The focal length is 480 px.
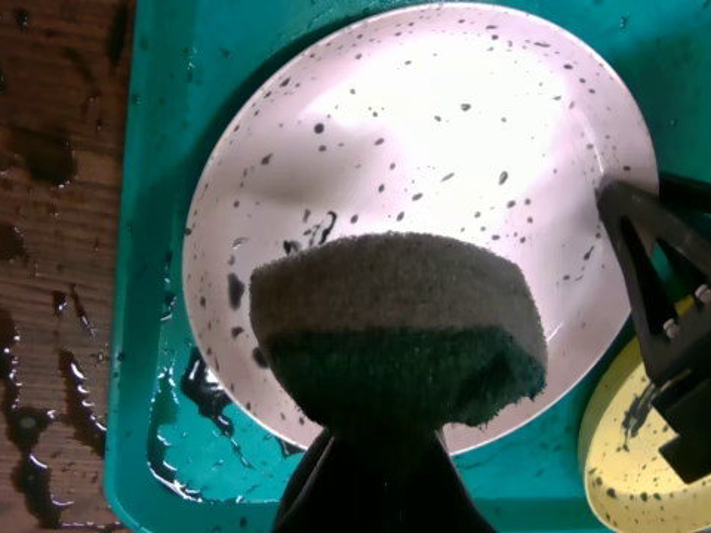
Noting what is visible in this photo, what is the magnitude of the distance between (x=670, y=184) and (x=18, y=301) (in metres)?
0.25

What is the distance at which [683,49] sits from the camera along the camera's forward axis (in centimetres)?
18.1

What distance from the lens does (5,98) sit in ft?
0.51

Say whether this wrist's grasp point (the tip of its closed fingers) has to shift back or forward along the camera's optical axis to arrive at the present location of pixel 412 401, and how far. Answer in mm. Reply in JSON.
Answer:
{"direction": "back", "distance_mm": 23}

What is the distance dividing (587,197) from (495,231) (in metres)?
0.04

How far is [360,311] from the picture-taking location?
7.3cm

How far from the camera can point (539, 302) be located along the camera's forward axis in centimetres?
21.9

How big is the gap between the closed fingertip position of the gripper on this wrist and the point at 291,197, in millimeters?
105

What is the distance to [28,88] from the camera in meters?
0.15

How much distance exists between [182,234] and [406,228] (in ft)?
0.27

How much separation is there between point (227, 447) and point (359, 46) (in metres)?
0.18

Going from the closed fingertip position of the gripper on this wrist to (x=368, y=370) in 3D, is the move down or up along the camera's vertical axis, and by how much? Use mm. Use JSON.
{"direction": "up", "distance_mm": 19}

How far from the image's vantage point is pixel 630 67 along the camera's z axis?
18.1cm

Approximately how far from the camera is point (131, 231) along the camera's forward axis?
16.3 centimetres

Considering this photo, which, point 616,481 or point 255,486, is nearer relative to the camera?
point 255,486

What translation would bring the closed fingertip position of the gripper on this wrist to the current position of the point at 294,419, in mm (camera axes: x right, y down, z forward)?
(-30, 30, 109)

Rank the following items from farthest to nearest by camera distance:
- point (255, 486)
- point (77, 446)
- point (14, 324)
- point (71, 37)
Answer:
point (255, 486) > point (77, 446) > point (14, 324) > point (71, 37)

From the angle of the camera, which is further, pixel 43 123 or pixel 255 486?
pixel 255 486

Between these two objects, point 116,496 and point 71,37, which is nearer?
point 71,37

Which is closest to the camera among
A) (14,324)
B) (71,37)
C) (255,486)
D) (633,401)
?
(71,37)

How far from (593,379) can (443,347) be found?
214 mm

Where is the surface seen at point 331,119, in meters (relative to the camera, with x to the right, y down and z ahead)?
(-0.008, -0.051, 0.168)

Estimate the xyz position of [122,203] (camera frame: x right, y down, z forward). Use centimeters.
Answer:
(-7.4, -2.0, 15.7)

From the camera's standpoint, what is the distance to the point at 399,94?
0.551 ft

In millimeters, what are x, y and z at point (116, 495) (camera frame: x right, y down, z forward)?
(-99, 95, 203)

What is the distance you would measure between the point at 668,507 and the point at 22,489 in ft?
1.19

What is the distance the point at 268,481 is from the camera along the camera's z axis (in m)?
0.23
